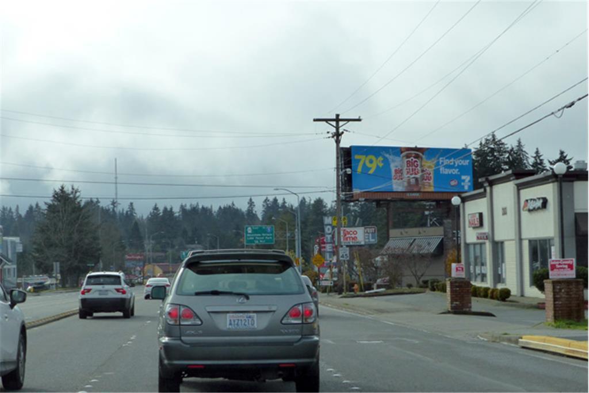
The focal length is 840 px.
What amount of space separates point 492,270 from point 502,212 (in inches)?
142

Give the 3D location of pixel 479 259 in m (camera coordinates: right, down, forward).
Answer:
(11.10, 3.80, 50.31)

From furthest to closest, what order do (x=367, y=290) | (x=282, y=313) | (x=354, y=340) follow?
(x=367, y=290), (x=354, y=340), (x=282, y=313)

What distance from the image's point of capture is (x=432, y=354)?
55.4 feet

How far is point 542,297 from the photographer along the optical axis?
40156mm

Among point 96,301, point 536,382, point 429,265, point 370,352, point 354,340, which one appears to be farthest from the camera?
point 429,265

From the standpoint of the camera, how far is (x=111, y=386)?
1197 centimetres

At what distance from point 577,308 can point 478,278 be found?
27510 millimetres

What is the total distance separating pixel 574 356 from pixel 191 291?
372 inches

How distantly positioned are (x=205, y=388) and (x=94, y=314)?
23232mm

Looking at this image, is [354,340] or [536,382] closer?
[536,382]

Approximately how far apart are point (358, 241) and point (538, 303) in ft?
95.4

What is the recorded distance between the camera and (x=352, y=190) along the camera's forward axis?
2712 inches

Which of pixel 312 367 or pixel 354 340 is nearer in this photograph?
pixel 312 367

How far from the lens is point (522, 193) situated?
42375mm

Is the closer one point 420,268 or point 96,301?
point 96,301

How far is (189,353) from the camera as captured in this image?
9602 mm

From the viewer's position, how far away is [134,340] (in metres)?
20.4

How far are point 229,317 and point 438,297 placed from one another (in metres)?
33.3

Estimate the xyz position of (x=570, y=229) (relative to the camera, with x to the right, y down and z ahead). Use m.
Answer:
(12.59, 1.50, 38.28)

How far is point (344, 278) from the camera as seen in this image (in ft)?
173

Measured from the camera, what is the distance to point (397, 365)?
1462 cm

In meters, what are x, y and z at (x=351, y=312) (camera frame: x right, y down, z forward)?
(2.46, 5.01, 36.34)
